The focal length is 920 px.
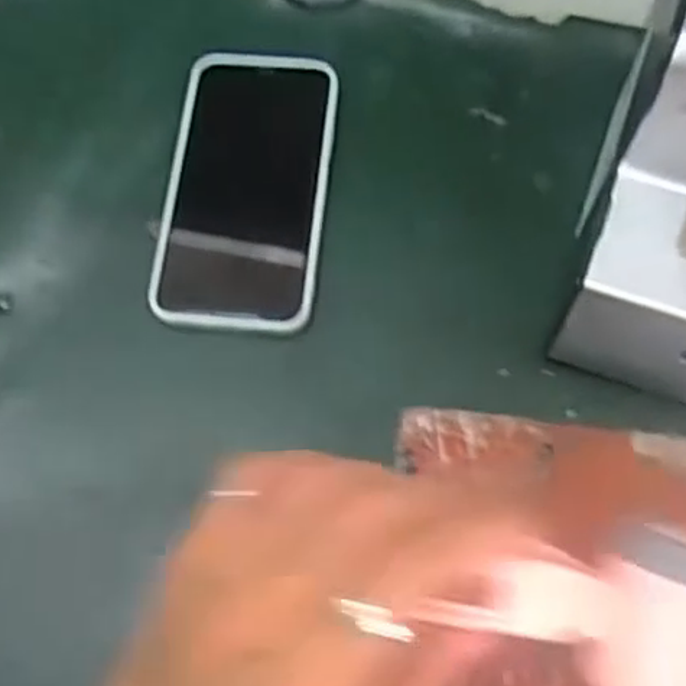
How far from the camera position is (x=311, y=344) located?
419 millimetres

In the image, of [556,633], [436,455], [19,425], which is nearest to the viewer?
[556,633]

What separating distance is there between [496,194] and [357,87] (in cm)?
8.9

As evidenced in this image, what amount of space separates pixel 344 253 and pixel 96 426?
138 mm

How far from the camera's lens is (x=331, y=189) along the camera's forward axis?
1.450 feet

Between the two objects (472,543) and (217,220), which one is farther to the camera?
(217,220)

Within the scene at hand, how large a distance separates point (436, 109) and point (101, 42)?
0.594ft

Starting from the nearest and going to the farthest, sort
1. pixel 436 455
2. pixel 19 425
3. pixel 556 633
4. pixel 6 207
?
pixel 556 633, pixel 436 455, pixel 19 425, pixel 6 207

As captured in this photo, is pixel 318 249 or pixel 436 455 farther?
pixel 318 249

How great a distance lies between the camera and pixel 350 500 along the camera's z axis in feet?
0.894

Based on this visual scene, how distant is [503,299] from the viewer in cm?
42.2

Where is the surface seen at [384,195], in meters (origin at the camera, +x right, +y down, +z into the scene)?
(0.020, -0.071, 0.444)

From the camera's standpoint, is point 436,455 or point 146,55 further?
point 146,55

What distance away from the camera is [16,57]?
1.592ft

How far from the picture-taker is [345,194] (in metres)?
0.442

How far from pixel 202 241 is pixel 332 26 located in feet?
0.453

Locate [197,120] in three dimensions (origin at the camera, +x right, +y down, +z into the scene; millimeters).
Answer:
(-72, -110, 451)

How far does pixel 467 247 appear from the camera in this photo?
0.432m

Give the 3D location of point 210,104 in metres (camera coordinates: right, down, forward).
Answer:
(-0.066, -0.119, 0.454)

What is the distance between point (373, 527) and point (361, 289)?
173 millimetres

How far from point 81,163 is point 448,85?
0.189m

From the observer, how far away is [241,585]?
0.862 feet

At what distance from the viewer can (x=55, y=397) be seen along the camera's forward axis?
411mm
